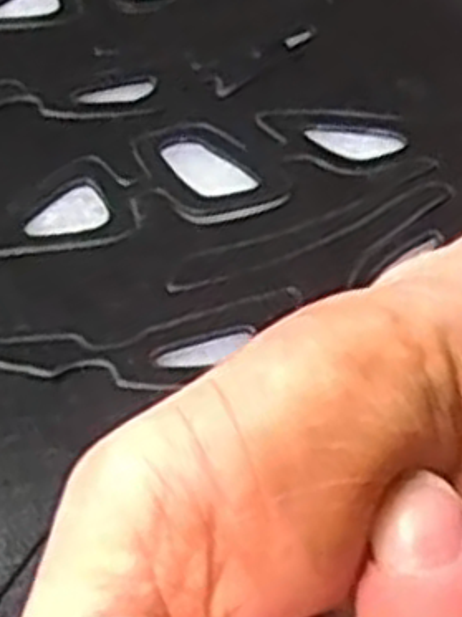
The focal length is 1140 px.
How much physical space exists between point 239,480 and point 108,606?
23mm

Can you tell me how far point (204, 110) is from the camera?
0.417m

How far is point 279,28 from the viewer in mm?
449

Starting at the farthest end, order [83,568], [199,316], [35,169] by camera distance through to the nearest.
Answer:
[35,169] > [199,316] > [83,568]

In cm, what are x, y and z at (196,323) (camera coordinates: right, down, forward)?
(-1.1, 0.5, 34.2)

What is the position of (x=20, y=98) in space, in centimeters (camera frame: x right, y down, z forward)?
(-7.8, -7.8, 42.1)

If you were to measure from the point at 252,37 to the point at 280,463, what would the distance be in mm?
321

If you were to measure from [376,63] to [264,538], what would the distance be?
31.6 cm

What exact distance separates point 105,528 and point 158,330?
197 mm

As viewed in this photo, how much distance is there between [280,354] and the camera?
0.155 meters

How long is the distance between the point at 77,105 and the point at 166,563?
11.79 inches

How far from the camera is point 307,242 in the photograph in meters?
0.366

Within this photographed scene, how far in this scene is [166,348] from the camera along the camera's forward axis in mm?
334

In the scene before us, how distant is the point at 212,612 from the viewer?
0.475ft

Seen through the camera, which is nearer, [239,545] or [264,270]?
[239,545]

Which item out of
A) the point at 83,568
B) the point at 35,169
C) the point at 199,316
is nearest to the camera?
the point at 83,568

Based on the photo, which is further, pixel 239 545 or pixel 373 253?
pixel 373 253

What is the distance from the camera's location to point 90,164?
39.4cm

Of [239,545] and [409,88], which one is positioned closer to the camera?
[239,545]

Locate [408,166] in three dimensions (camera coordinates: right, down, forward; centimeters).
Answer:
(5.8, -4.7, 38.7)

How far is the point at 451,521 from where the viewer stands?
0.151 metres

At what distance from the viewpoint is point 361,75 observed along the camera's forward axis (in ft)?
1.401

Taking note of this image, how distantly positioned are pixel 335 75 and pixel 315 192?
0.065 m
